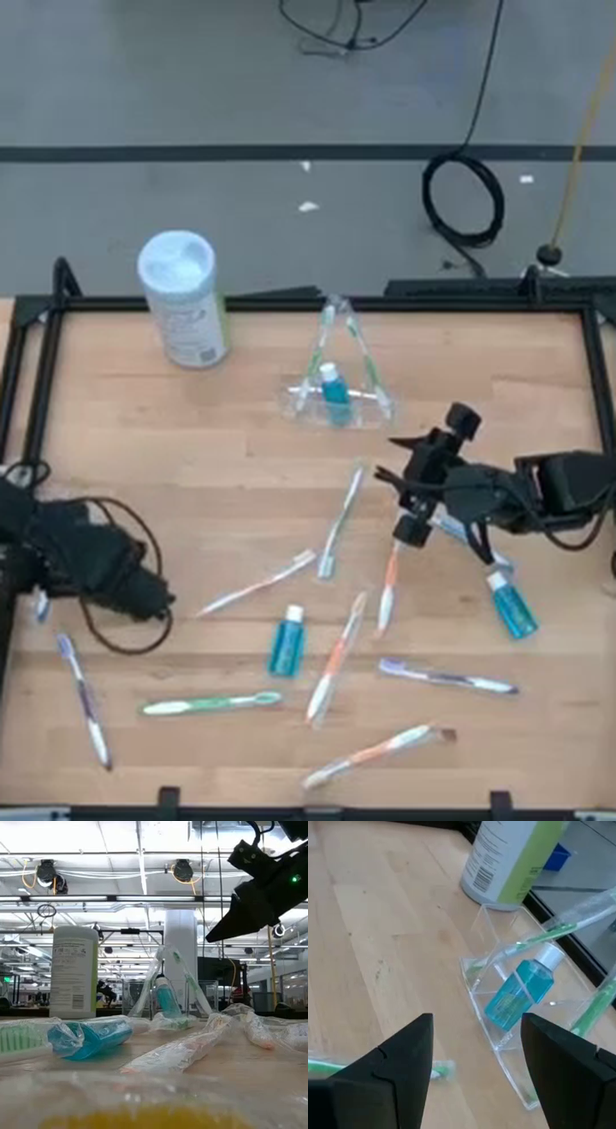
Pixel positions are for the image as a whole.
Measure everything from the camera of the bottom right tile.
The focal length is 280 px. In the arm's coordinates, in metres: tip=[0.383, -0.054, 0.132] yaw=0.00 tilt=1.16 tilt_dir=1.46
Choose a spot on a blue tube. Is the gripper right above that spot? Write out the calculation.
Blue tube: pixel (518, 993)
Where the gripper would land: (416, 1127)
Offset right in the picture ≈ 0.076 m
Offset up in the picture ≈ 0.107 m
Picture right, in the arm's axes = (cos(yaw), sin(yaw)) = (cos(0.00), sin(0.00)) = (1.000, 0.000)
Picture up, in the arm's axes = (-sin(yaw), cos(yaw)) = (0.000, 1.000)
Move = offset right × picture right + offset up × picture up = 0.076 × (1.000, 0.000) + 0.107 × (0.000, 1.000) = (0.076, 0.107) m
Target = tip + move = (0.383, -0.054) + (0.076, 0.107) = (0.459, 0.053) m
Distance to move = √(0.076² + 0.107²) = 0.131 m
Lined up (within 0.02 m)? 0.131 ≥ 0.02, so no
